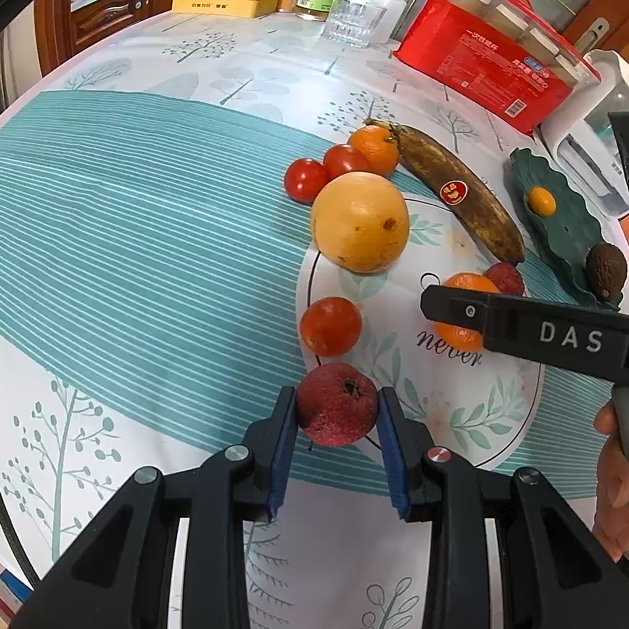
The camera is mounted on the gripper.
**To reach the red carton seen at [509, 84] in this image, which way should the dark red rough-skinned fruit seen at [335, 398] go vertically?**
up

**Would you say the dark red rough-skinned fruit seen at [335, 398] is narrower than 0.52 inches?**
no

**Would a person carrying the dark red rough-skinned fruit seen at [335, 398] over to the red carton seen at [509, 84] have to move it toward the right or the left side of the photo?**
right

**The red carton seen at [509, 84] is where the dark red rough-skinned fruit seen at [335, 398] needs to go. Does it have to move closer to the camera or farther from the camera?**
farther

